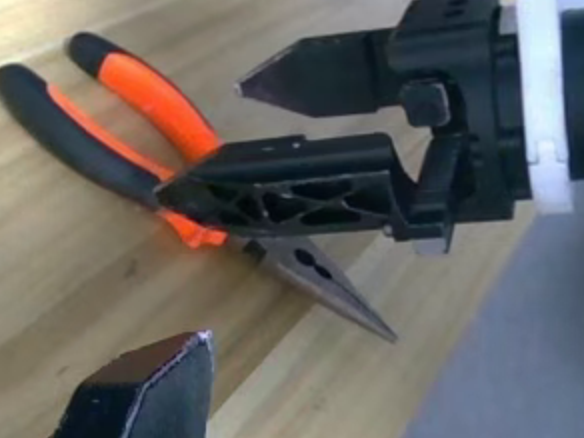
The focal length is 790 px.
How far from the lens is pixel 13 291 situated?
0.245 metres

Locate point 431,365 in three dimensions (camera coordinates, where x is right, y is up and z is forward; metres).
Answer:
(0.054, -0.057, 0.303)

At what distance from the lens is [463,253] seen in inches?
14.07

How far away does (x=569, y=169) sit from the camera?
21.4 cm

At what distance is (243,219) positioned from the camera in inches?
9.90

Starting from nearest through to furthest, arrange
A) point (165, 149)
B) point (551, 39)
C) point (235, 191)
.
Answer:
point (551, 39) → point (235, 191) → point (165, 149)

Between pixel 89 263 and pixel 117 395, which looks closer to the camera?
pixel 117 395

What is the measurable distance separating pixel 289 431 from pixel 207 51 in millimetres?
185

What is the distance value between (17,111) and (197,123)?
0.209 ft

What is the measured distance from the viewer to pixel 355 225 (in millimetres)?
230

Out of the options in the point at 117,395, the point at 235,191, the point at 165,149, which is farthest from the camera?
the point at 165,149

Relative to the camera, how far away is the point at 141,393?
0.257 ft

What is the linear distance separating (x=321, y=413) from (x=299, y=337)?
3.0 centimetres

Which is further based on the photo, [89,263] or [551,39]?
[89,263]

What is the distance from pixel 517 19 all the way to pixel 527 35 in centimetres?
1.4

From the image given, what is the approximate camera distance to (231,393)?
25.7cm

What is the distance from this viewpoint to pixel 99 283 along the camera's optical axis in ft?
0.854

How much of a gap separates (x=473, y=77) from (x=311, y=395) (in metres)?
0.124

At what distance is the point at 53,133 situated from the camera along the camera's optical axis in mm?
271

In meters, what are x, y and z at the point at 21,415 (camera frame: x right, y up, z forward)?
(-0.076, -0.055, 0.221)

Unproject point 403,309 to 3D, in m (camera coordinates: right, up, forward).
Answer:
(0.045, -0.037, 0.317)

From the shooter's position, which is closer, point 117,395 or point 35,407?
point 117,395

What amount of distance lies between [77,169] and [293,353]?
0.097 meters
